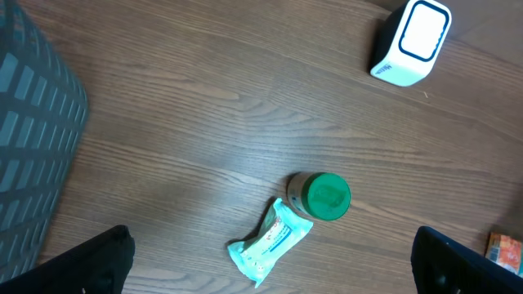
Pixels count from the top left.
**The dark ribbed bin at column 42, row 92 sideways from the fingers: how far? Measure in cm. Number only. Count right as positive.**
-20.1

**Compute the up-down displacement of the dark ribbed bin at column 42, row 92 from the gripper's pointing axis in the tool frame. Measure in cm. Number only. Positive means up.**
+1.2

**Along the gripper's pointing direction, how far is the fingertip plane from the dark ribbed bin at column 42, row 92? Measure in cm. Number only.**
16.7

